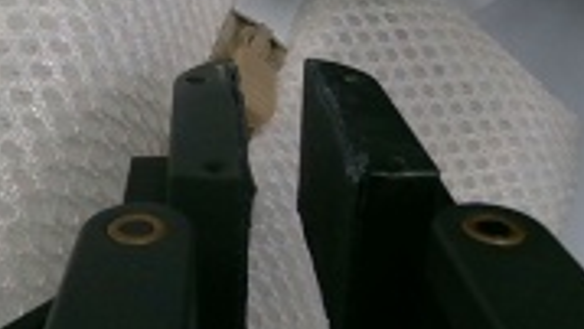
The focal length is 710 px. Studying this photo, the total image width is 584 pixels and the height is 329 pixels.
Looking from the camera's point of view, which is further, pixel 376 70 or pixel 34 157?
pixel 376 70

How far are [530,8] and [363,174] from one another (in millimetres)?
132

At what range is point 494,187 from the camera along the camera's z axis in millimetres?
140

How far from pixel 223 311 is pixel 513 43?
0.423 feet

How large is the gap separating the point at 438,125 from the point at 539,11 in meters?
0.071

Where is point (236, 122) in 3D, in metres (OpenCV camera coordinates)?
(-0.007, -0.005, 0.085)

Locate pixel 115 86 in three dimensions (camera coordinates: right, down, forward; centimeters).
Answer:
(-3.1, -1.4, 11.9)

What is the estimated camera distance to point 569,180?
6.37 inches

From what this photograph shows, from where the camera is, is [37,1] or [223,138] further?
[37,1]

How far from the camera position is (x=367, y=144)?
8.0 cm

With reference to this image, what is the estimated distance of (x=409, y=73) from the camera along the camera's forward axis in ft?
0.468

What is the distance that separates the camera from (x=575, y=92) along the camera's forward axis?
18.7 cm

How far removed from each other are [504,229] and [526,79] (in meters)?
0.093

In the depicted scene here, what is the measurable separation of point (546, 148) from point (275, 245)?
0.234 feet

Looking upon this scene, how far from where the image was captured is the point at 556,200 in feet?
0.501

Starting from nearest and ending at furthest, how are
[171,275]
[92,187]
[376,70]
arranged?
[171,275] < [92,187] < [376,70]

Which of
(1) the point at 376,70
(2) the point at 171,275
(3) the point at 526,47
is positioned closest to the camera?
(2) the point at 171,275

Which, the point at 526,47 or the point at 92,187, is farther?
the point at 526,47

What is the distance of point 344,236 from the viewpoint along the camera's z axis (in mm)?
79

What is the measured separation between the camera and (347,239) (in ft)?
0.258

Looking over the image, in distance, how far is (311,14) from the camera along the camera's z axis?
0.471ft

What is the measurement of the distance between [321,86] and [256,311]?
0.126ft

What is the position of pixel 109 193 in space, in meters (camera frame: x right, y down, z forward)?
(-0.028, 0.004, 0.106)
